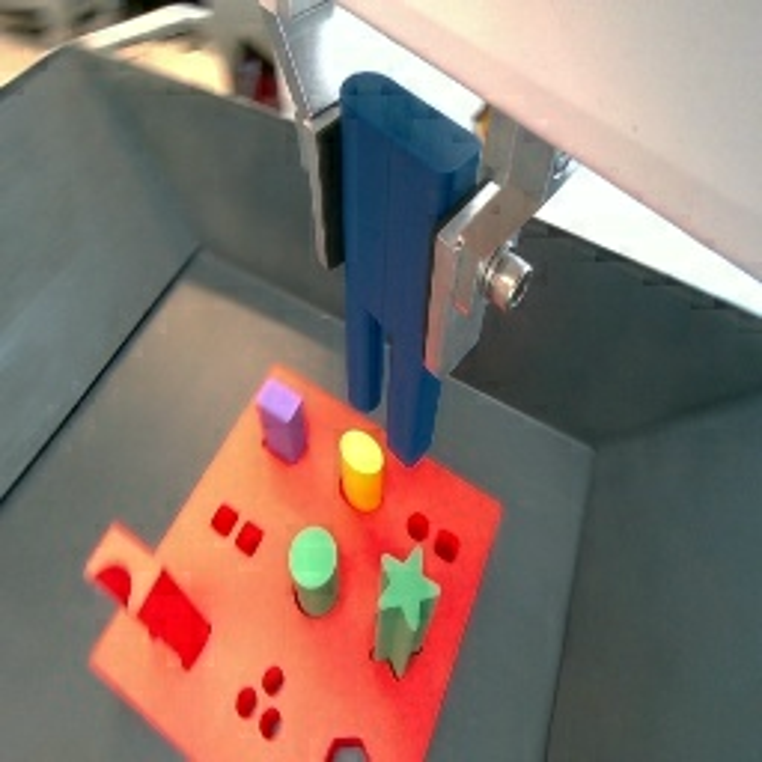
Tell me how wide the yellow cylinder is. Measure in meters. 0.03 metres
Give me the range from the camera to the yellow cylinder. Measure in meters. 0.35 metres
